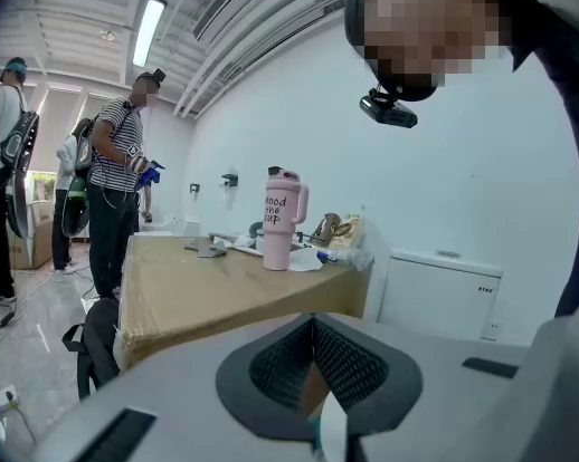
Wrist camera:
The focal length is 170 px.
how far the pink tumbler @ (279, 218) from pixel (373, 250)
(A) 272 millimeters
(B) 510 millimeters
B
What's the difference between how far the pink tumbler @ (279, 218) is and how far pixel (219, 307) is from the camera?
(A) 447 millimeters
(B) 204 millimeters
B
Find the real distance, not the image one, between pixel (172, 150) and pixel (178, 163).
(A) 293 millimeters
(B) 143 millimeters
A
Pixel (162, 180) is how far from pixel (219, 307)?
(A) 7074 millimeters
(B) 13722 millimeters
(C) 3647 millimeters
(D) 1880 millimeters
C
